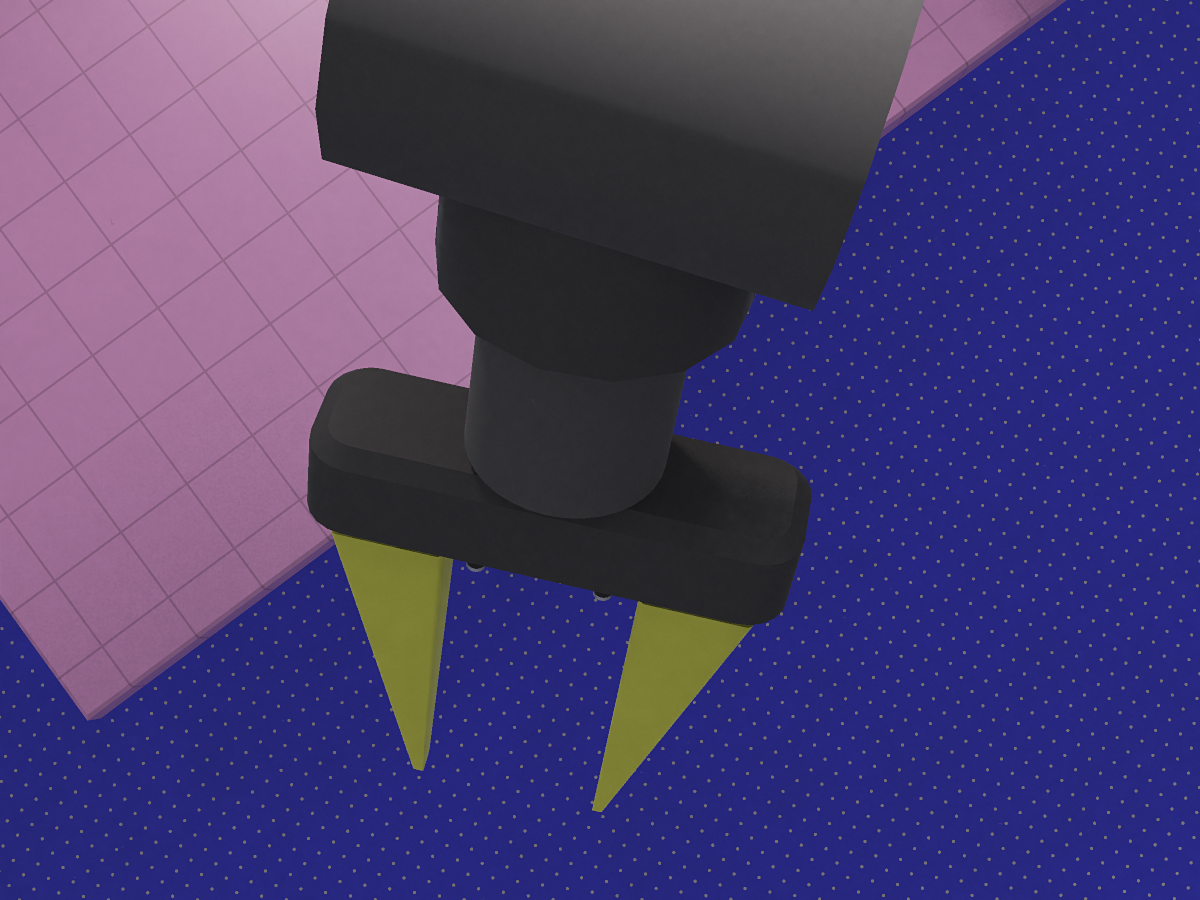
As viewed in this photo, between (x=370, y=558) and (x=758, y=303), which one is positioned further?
(x=758, y=303)

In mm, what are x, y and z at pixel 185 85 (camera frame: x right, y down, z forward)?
(-207, -182, 989)

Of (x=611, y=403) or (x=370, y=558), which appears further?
(x=370, y=558)

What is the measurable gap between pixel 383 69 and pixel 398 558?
0.182 meters

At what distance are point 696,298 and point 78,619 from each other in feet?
2.020

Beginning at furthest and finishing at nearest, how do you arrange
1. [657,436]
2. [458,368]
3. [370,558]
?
1. [458,368]
2. [370,558]
3. [657,436]

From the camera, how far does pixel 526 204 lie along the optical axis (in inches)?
15.73

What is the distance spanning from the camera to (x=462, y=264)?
0.435 m

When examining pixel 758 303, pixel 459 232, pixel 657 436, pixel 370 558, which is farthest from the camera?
pixel 758 303

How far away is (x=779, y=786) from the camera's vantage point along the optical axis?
161.2cm

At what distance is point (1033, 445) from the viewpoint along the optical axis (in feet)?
5.377

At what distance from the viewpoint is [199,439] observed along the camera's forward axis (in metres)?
0.972

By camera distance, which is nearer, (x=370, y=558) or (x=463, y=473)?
(x=463, y=473)

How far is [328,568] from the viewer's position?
162.7 centimetres

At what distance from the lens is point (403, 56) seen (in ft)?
1.228

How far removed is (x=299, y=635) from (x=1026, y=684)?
0.597 m

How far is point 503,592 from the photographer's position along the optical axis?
64.00 inches

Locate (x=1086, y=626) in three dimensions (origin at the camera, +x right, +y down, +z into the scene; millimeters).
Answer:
(399, 145, 1625)

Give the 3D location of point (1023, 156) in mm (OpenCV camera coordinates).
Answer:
(355, -246, 1662)

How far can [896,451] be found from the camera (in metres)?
1.638

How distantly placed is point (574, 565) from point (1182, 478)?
123.3cm

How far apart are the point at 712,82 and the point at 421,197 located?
62.9 cm

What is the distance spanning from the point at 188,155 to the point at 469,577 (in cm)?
69.5
